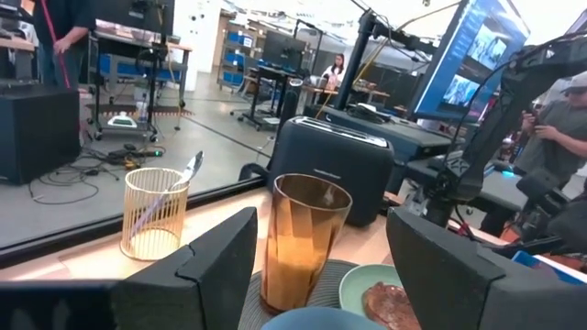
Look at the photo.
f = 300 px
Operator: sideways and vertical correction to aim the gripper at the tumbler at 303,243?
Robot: You'd go 3 millimetres left and 126 millimetres down.
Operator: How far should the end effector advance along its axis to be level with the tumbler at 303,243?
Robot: Approx. 170 millimetres.
